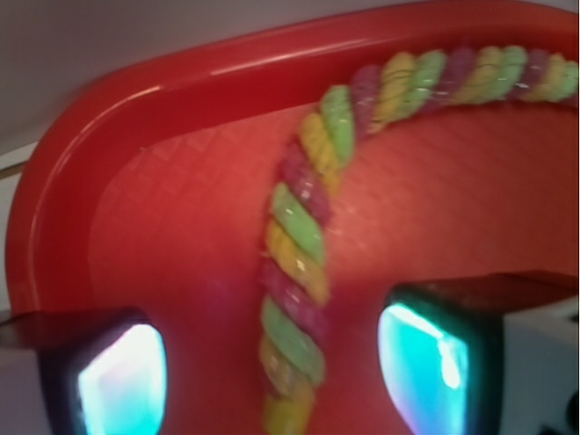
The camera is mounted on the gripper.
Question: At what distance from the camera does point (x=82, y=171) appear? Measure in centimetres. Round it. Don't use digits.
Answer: Eight centimetres.

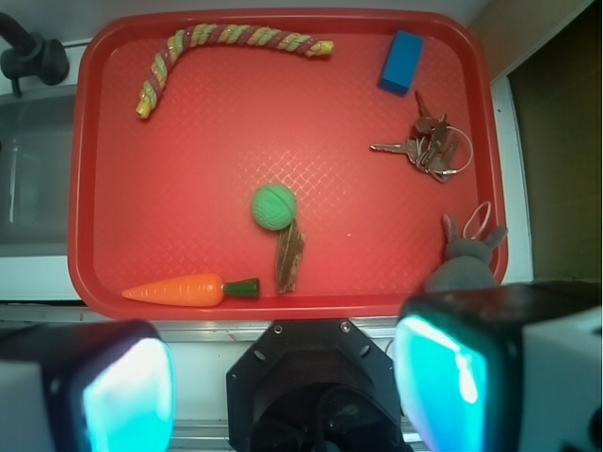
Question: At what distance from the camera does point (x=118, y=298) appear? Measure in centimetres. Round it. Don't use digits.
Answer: Twenty-eight centimetres.

